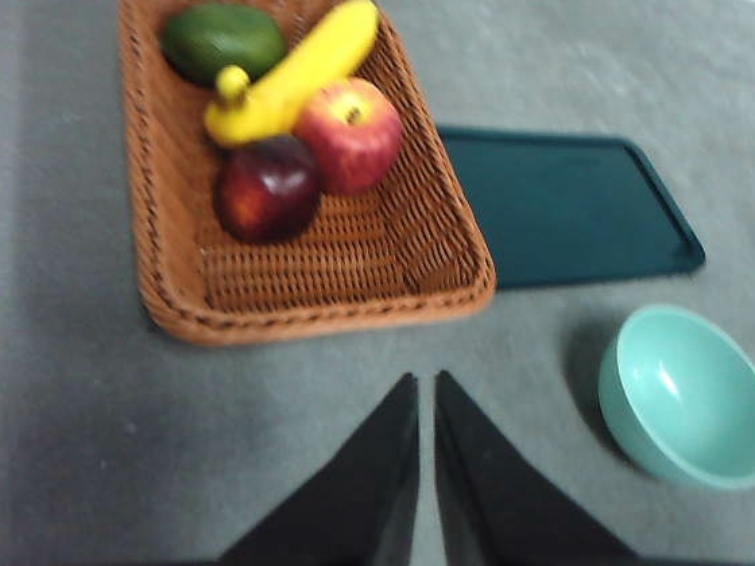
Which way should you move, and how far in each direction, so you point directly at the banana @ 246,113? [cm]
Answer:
Left by 10.8 cm / up by 1.6 cm.
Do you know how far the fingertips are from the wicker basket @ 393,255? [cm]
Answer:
Roughly 29.9 cm.
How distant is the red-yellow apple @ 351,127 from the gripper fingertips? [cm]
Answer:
Roughly 28.4 cm.
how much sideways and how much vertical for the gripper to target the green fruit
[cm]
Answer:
Left by 14.7 cm / up by 5.7 cm.
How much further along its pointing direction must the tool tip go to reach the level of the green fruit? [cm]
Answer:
Roughly 32.8 cm.
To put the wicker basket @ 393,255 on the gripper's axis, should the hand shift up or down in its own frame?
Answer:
Down.
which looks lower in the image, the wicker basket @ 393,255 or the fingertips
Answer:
The fingertips.
